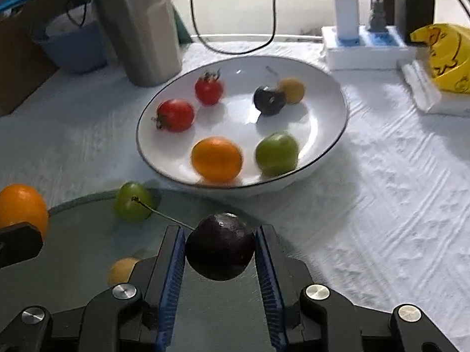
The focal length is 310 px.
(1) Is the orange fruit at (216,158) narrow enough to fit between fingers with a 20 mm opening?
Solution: no
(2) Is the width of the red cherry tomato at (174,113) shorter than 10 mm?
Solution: no
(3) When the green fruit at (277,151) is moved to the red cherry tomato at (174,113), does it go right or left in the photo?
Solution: left
